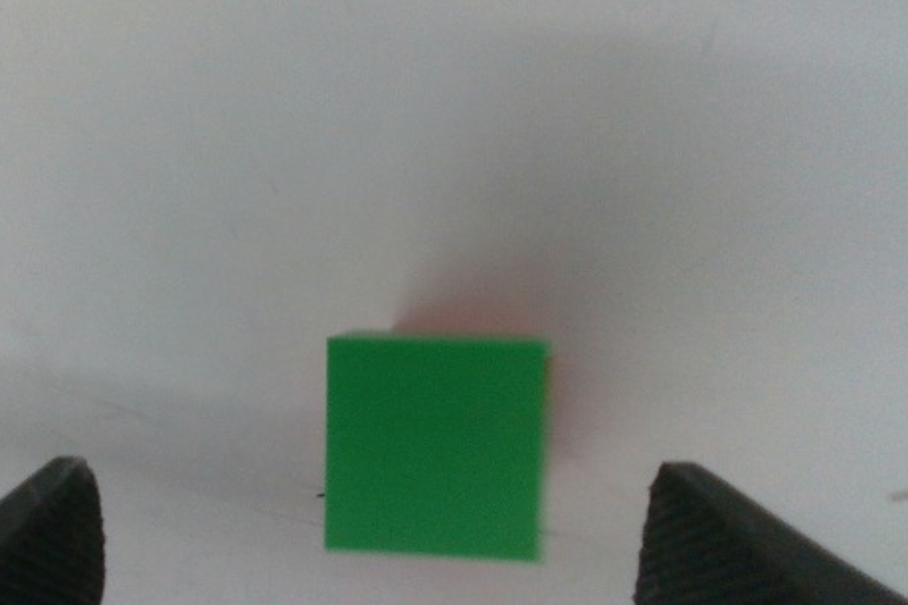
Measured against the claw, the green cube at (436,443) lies right.
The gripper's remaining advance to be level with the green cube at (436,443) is 8.8 centimetres.
